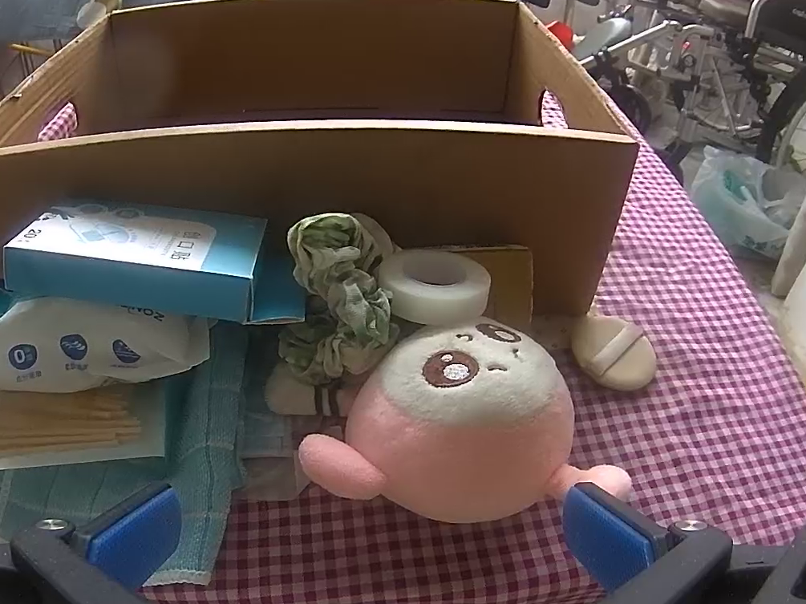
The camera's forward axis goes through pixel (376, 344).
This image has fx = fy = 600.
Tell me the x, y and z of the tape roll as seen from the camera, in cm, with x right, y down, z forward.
[2.7, -2.6, 25.6]
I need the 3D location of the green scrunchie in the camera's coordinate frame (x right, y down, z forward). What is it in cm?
[-1.5, -2.1, 23.1]
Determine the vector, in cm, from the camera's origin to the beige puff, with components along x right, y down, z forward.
[12.7, 0.5, 30.3]
